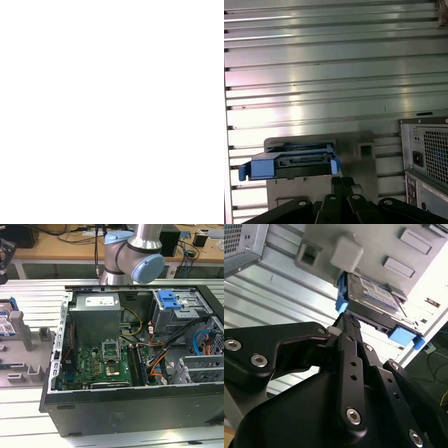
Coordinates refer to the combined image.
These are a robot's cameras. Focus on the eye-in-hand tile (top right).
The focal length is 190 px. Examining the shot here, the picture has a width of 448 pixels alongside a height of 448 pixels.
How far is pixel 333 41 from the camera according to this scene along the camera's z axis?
38.3 centimetres

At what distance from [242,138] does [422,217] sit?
35.2 cm

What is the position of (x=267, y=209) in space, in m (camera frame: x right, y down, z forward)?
(-0.135, 0.193, 0.354)

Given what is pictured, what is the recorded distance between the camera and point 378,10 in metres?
0.39

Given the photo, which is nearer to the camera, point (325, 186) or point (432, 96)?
point (325, 186)

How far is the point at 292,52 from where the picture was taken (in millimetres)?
378

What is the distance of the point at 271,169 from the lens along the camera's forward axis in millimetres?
208

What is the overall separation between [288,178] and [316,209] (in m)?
0.11

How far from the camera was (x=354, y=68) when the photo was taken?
0.38 metres

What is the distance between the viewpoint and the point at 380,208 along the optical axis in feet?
0.36

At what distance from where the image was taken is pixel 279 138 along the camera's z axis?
0.36 meters

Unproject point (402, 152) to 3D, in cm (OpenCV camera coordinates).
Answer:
(13.4, 8.2, 37.8)

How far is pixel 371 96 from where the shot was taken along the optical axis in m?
0.38

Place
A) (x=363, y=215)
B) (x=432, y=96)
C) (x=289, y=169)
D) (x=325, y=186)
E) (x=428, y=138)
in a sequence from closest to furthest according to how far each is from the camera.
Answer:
(x=363, y=215) → (x=289, y=169) → (x=428, y=138) → (x=325, y=186) → (x=432, y=96)

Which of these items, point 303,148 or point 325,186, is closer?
point 303,148

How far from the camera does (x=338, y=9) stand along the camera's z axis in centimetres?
38.8

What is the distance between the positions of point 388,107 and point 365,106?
0.161ft

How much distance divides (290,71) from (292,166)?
221mm

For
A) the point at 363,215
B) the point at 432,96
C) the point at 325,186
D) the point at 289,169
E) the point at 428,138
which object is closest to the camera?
the point at 363,215

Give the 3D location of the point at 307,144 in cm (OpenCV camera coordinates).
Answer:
(-5.2, 6.0, 33.8)

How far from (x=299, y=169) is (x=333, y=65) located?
0.771 feet

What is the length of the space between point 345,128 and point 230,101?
0.783 feet

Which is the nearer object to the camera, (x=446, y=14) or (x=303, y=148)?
(x=303, y=148)
